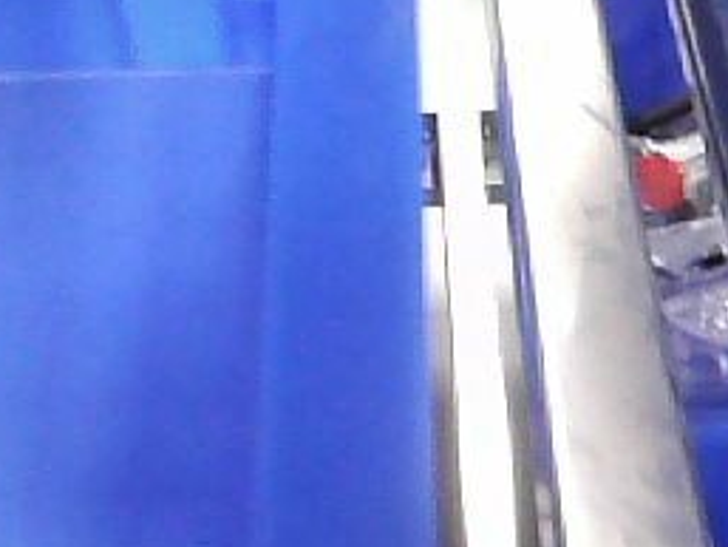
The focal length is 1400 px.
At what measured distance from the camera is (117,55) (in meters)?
0.330

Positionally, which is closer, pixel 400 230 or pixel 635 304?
pixel 400 230

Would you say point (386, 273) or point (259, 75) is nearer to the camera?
point (386, 273)

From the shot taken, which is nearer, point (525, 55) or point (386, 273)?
point (386, 273)

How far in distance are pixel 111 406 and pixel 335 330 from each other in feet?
0.555

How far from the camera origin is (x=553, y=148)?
1.447 ft

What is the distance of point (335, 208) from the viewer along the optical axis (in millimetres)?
143

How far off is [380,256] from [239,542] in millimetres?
157

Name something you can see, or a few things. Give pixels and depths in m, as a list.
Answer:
- metal rail (562, 109): 0.457 m

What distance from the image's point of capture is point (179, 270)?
12.19 inches

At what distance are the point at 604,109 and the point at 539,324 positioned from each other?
11.3 centimetres

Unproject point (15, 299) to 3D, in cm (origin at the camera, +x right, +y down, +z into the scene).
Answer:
(-7.7, 0.6, 30.4)

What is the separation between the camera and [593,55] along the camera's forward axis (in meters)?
0.490

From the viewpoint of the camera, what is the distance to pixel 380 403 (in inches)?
5.05

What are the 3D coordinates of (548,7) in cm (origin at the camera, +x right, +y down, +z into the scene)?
(6.6, -9.6, 49.9)

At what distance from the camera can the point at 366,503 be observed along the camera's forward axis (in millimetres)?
117

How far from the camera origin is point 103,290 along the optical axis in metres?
0.306

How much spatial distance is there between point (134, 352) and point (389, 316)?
0.568 feet
